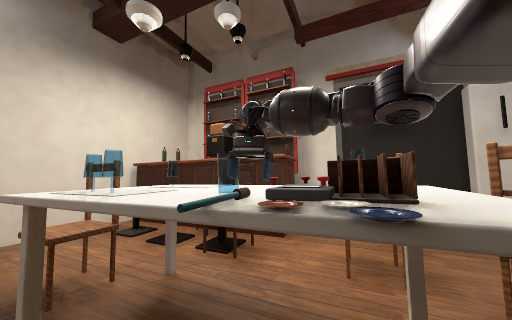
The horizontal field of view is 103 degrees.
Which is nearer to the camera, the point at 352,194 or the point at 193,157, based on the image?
the point at 352,194

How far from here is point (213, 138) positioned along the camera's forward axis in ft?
10.91

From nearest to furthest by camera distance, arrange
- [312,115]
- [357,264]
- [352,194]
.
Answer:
[312,115] → [352,194] → [357,264]

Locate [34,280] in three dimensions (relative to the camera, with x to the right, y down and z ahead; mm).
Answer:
(-1071, 582, 987)

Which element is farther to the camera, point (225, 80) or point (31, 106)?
point (225, 80)

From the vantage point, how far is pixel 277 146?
4.01 metres

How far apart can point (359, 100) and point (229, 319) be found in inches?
52.49

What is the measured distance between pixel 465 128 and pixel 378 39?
205.1 cm

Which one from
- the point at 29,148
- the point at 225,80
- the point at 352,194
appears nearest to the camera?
the point at 352,194

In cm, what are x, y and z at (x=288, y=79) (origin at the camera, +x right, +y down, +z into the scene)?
(63.6, -157.5, 399.5)

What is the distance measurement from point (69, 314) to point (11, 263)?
149.6 cm

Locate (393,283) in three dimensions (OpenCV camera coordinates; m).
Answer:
(1.027, 0.923, 1.525)

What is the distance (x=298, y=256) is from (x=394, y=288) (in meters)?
0.82

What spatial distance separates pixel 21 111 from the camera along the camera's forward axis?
2717 millimetres

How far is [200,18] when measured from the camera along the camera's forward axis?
409.1 centimetres

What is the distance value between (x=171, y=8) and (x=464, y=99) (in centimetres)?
469.6

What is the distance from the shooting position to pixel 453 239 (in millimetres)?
283

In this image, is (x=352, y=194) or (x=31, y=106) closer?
(x=352, y=194)

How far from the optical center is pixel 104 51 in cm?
369.1

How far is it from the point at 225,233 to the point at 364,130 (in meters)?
3.13

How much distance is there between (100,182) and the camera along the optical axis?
11.580ft

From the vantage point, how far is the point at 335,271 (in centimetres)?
173.0

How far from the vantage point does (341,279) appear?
1.60m
